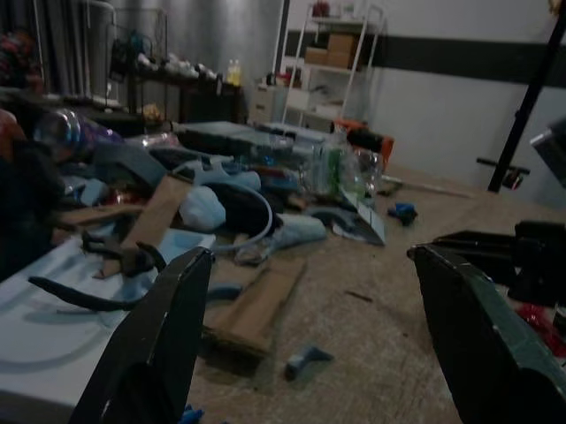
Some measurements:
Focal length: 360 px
<question>closer to camera: point x=392, y=281 or point x=410, y=227?
1. point x=392, y=281 2. point x=410, y=227</question>
<answer>1</answer>
<question>From where this photo was taken, how far away is point x=368, y=278?
1. 34.4 cm 2. 16.3 cm</question>
<answer>1</answer>
<question>does the camera sit more than 11 cm from point x=397, y=336
1. No 2. Yes</question>
<answer>2</answer>
<question>Which has the larger depth value, point x=424, y=301 or point x=277, y=287?
1. point x=277, y=287 2. point x=424, y=301</question>
<answer>1</answer>
<question>Between point x=368, y=278 and point x=410, y=227, how far is it?
1. 9.5 cm 2. 67.3 cm 3. 35.0 cm 4. 18.2 cm</question>
<answer>4</answer>
